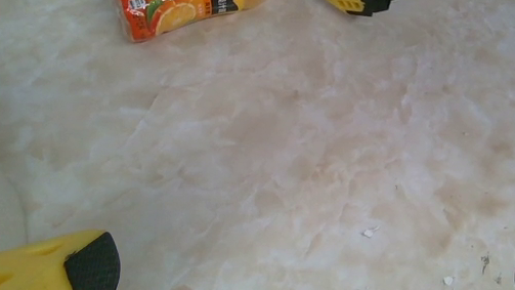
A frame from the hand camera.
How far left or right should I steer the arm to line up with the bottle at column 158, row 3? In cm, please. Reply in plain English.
Measured sideways from the fingers, the position of the bottle at column 158, row 3 is 15.5 cm left.
